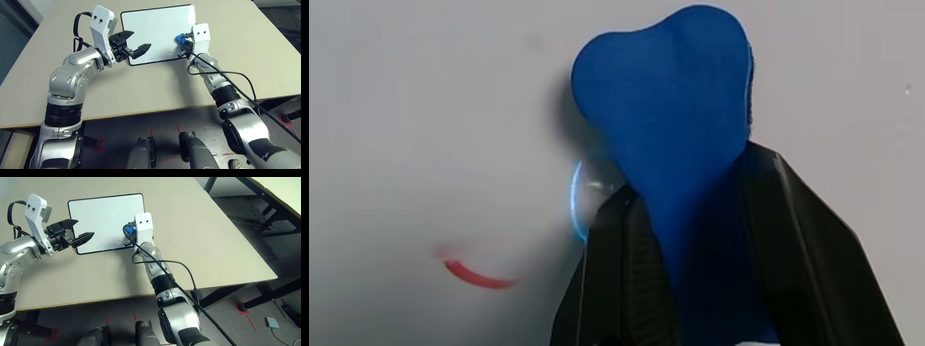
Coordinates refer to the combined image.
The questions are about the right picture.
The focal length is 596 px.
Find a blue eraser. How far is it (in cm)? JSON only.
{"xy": [671, 146], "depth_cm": 13.2}
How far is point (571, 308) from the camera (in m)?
0.101
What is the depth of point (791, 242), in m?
0.095
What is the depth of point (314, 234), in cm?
16.2
